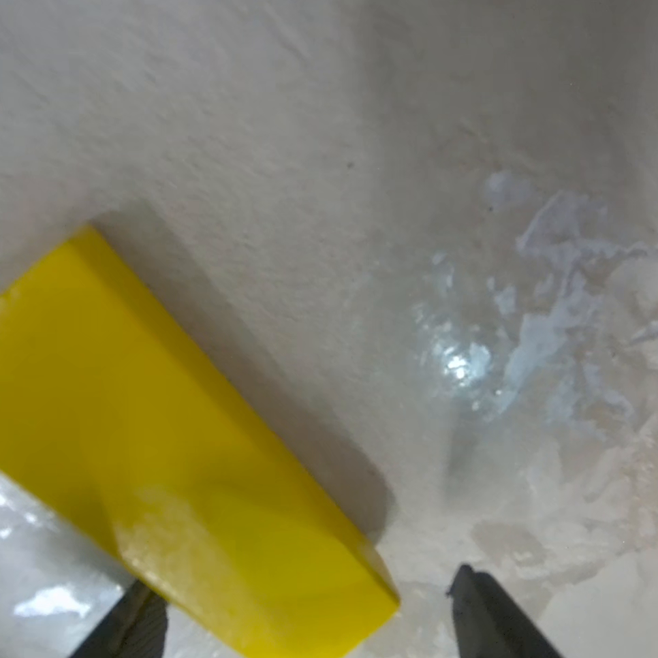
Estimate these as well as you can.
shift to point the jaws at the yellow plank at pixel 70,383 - left: 36 mm and up: 54 mm
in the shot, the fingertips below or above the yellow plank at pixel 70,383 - below
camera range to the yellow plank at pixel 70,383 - 64 mm
